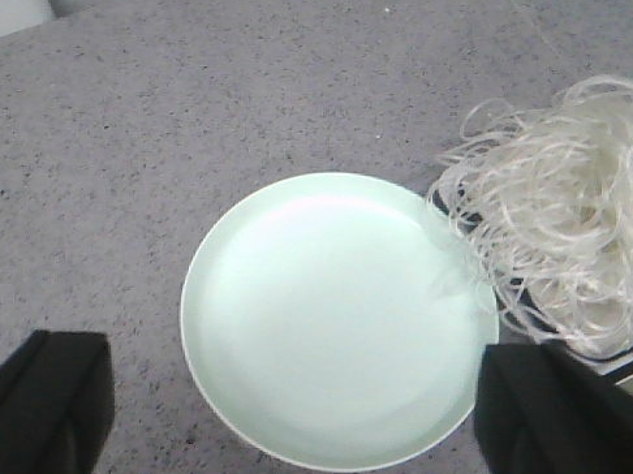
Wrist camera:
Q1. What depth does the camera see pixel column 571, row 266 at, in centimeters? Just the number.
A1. 33.4

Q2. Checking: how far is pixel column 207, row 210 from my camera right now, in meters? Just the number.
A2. 0.423

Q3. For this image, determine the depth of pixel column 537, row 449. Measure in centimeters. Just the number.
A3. 8.4

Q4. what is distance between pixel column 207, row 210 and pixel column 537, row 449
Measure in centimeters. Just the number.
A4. 35.7

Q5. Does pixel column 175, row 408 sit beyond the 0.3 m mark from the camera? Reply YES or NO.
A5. YES

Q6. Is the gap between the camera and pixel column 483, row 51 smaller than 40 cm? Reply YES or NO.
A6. NO

